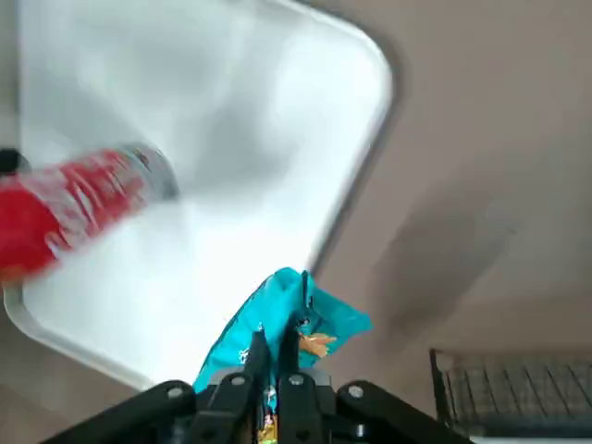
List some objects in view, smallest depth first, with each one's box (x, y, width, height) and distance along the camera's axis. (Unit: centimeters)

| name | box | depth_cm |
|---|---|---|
| red bottle | [0, 144, 177, 137] | 19.1 |
| white tray | [5, 0, 387, 388] | 24.6 |
| black wire rack | [430, 351, 162, 87] | 27.0 |

